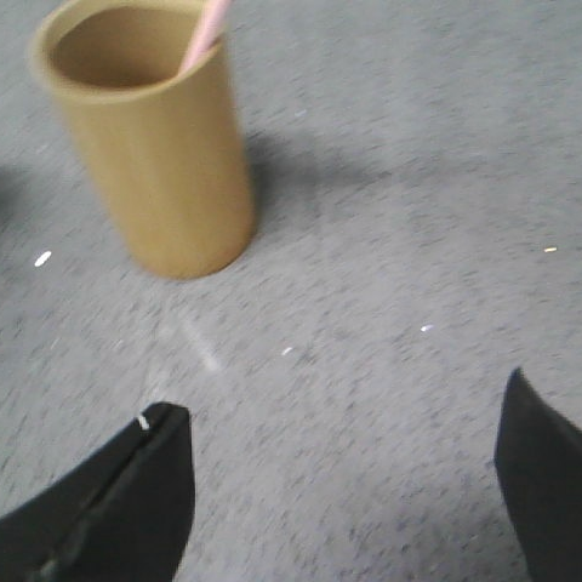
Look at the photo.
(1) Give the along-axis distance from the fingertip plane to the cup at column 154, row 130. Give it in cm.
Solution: 16.0 cm
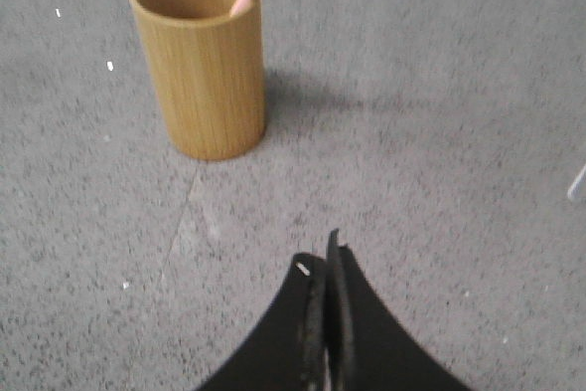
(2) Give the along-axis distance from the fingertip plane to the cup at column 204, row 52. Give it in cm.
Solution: 20.7 cm
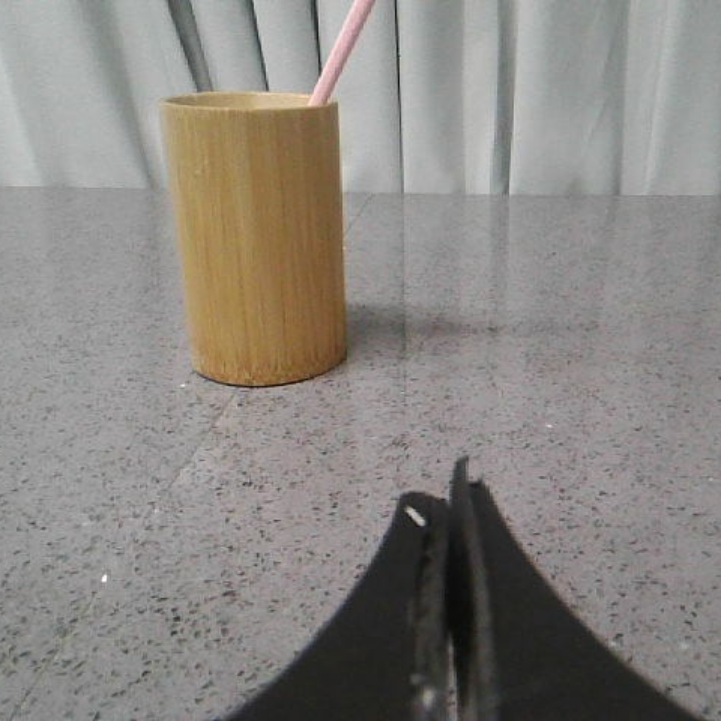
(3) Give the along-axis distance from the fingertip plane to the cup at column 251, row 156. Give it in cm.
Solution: 22.7 cm
